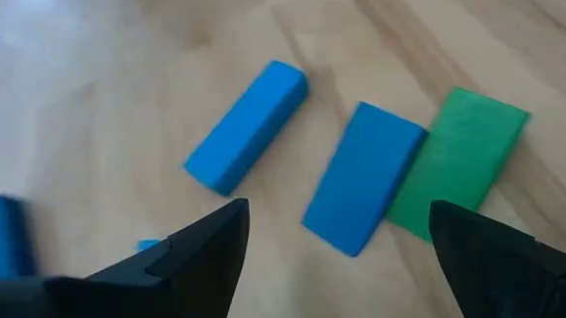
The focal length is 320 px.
To be level with the shorter blue block near (15, 255), the gripper must still advance forty-one millimetres.
The horizontal and vertical correction to target the green block near (477, 126) is fifty-four millimetres right and twenty-seven millimetres up.
In tool coordinates, the vertical delta from the gripper's pointing axis to the shorter blue block near (15, 255) is forty-seven millimetres down.
In the pointing direction, the distance still to close between the jaws and the green block near (477, 126) is twenty-three millimetres.
Relative to the end effector, the shorter blue block near (15, 255) falls on the left.
